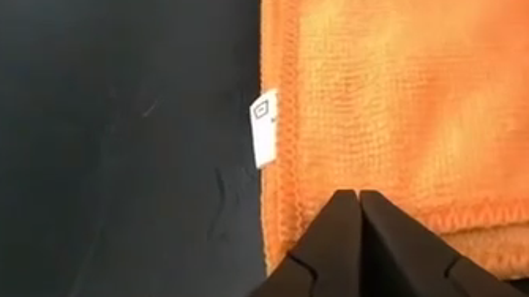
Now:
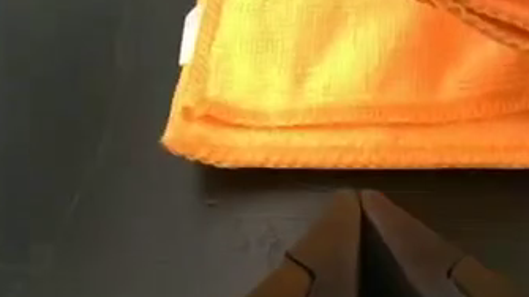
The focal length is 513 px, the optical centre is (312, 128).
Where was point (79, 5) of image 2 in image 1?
[60, 93]
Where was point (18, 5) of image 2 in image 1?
out of view
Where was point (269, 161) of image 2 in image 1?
out of view
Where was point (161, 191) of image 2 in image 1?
out of view
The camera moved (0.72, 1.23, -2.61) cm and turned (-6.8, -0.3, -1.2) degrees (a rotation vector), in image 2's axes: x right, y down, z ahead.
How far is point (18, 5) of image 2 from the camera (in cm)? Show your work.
Match in image 1: out of view, so can't triangulate
Depth by eye ≈ 16.4 cm
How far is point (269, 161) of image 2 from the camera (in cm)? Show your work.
Match in image 1: out of view, so can't triangulate
Depth by eye ≈ 12.4 cm
